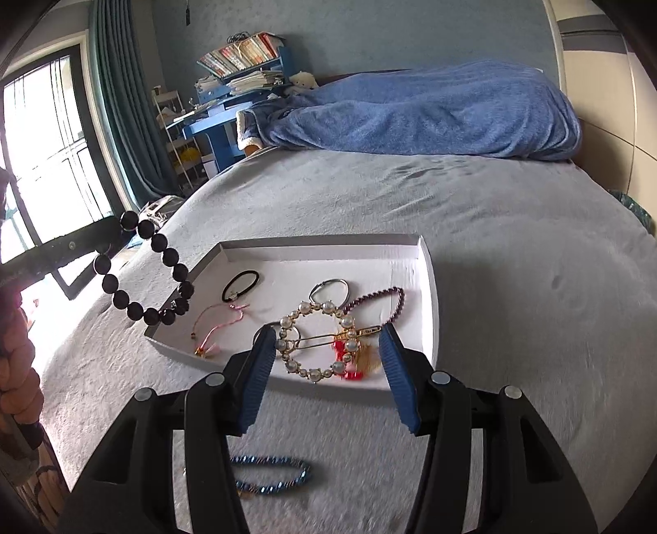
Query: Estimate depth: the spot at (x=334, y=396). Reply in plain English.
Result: The camera is separated from the spot at (x=334, y=396) by 0.172 meters.
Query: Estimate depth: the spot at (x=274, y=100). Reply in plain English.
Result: The camera is separated from the spot at (x=274, y=100) by 1.031 meters.
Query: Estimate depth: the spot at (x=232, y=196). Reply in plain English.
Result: The camera is separated from the spot at (x=232, y=196) by 0.625 meters.
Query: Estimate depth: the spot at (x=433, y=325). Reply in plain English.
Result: The camera is separated from the spot at (x=433, y=325) by 0.190 meters.
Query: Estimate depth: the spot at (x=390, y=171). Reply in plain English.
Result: The camera is separated from the spot at (x=390, y=171) by 0.576 meters.
